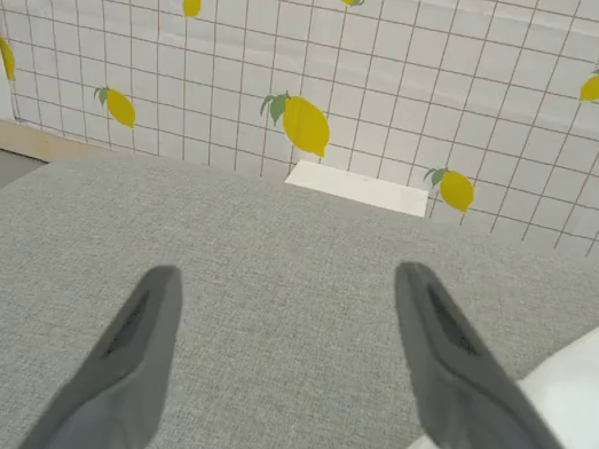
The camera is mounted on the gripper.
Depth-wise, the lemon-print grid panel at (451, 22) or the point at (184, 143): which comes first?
Between the lemon-print grid panel at (451, 22) and the point at (184, 143), the one more in the foreground is the lemon-print grid panel at (451, 22).

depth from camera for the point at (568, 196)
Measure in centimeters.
From the lens, the point at (568, 196) is about 87 cm away.

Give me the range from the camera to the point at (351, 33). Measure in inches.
From the viewpoint of this photo, the point at (351, 33) is 33 in away.

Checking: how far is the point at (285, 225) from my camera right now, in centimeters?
The point at (285, 225) is at a depth of 38 cm.

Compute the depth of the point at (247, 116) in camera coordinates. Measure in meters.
The z-distance from the camera to the point at (247, 116) is 0.94 m.

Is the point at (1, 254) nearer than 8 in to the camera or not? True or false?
False.

